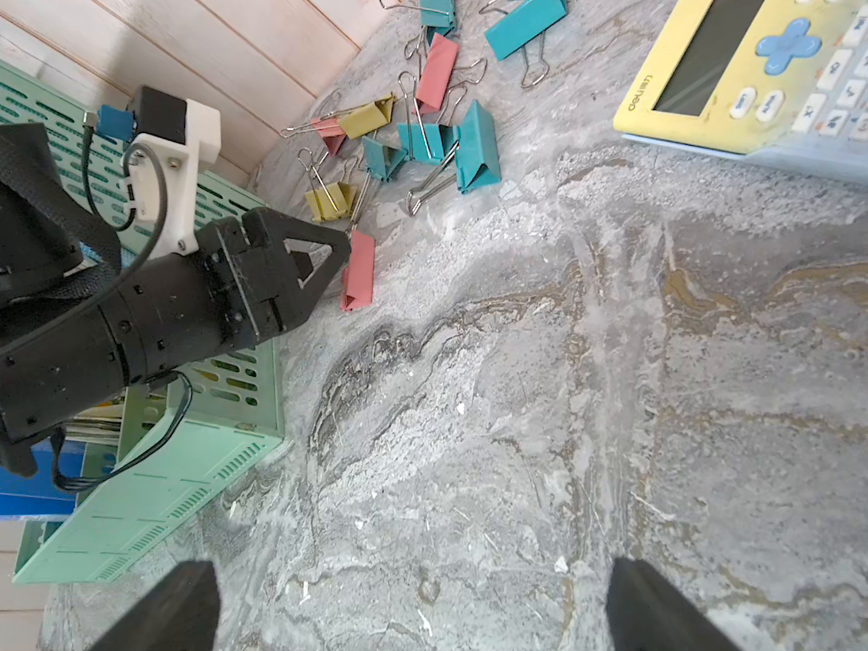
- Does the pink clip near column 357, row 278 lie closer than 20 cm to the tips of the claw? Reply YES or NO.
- NO
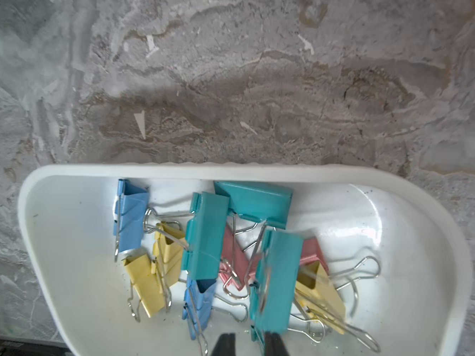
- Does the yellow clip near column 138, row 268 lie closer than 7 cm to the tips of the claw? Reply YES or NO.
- NO
